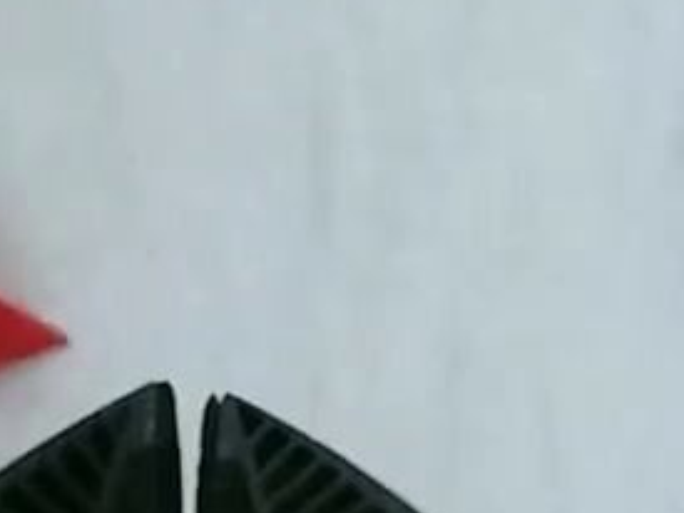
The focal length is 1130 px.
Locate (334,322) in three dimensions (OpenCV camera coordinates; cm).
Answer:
(-0.1, 1.1, 18.6)

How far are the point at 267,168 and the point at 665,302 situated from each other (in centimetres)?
7.4

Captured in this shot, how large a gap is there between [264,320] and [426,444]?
3.4 cm

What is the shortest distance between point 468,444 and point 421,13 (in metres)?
0.073

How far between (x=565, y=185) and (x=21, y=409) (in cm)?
10.0

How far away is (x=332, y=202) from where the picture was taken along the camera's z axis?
0.188 metres

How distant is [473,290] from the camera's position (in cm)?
19.4

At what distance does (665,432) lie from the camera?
203 mm

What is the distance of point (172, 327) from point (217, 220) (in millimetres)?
19

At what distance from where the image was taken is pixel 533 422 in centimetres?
19.6

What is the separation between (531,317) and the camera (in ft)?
0.647

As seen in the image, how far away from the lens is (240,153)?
184 millimetres

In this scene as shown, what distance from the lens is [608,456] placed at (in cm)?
19.9

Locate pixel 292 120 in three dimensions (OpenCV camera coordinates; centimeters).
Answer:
(-0.8, -2.3, 18.7)

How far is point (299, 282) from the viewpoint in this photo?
0.185 m

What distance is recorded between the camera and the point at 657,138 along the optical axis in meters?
0.208

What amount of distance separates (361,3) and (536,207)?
46mm

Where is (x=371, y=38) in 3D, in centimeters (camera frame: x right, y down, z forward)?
(0.5, -3.7, 19.3)
